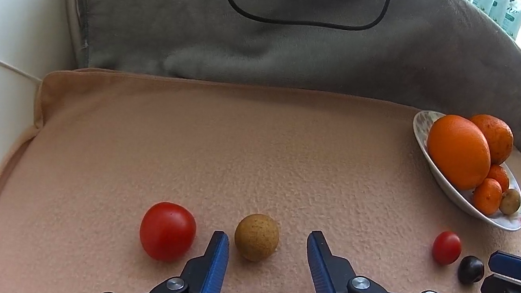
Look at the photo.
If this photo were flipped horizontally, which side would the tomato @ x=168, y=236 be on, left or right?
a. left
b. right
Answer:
b
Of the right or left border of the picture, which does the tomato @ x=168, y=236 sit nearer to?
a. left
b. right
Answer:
a
